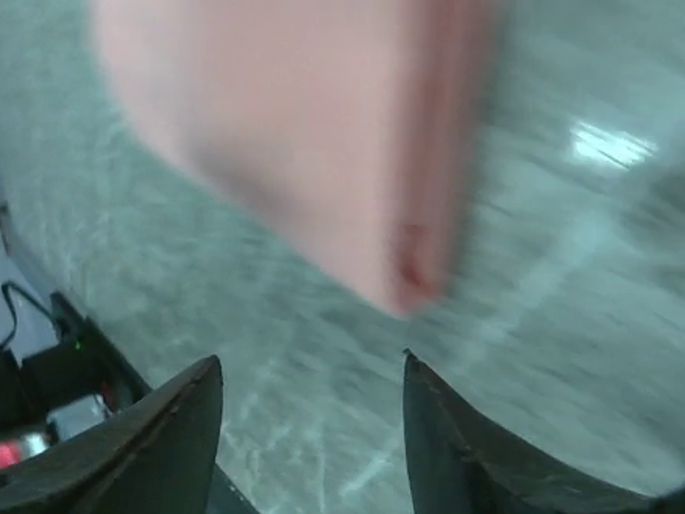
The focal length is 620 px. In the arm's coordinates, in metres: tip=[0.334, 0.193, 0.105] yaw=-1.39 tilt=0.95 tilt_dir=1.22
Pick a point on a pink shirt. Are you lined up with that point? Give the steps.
Pink shirt: at (289, 97)
Where the gripper would land if lowered vertically: (515, 282)
Gap right in the picture ≈ -0.083 m
Gap up in the picture ≈ 0.050 m
Picture right, in the arm's axes = (cos(yaw), sin(yaw)) = (cos(-1.39), sin(-1.39)) = (0.180, -0.984)
Picture up, in the arm's axes = (-sin(yaw), cos(yaw)) = (0.984, 0.180)
Move = gap right · picture right + gap up · picture up = -0.083 · (0.180, -0.984) + 0.050 · (0.984, 0.180) = (0.034, 0.091) m
Goal = tip + move = (0.334, 0.193) + (0.034, 0.091) = (0.368, 0.284) m
Length of the move = √(0.034² + 0.091²) = 0.097 m
Lined up (within 0.02 m)? 0.097 ≥ 0.02, so no
